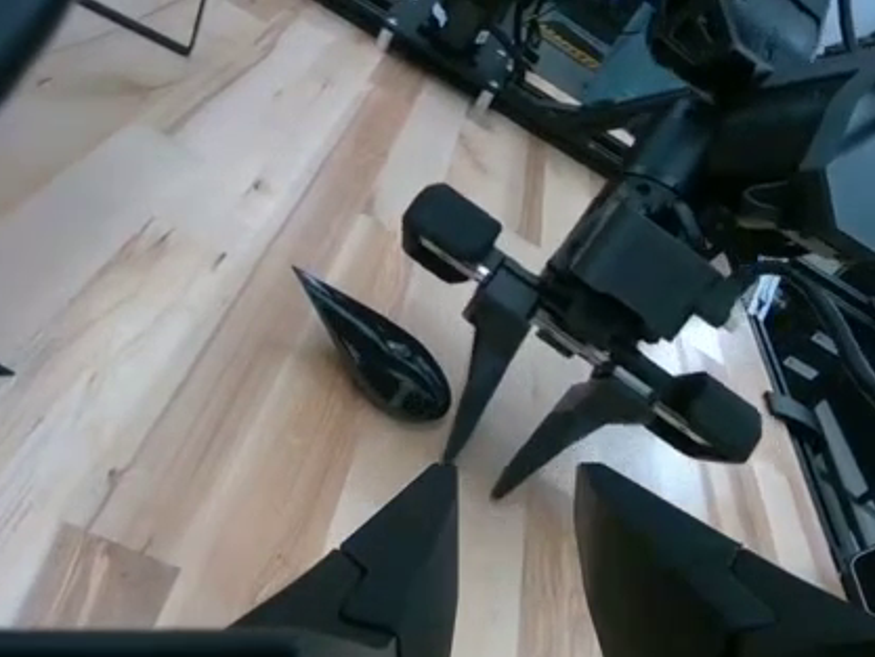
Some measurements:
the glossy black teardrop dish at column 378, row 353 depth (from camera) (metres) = 0.319
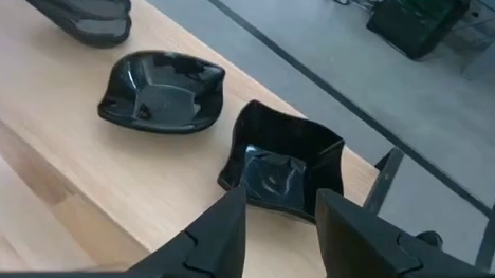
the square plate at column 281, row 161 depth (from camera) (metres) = 0.257
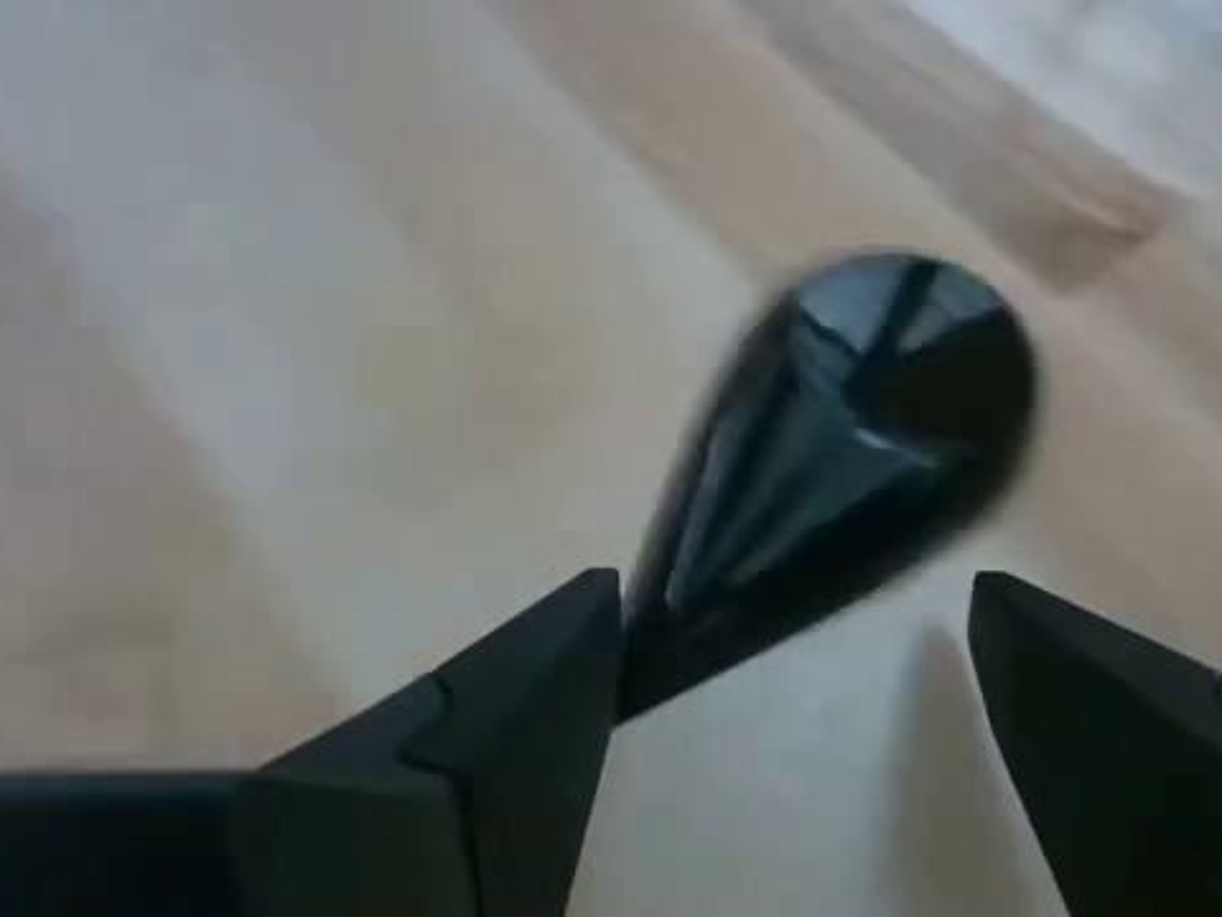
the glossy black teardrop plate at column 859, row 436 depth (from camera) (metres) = 0.131
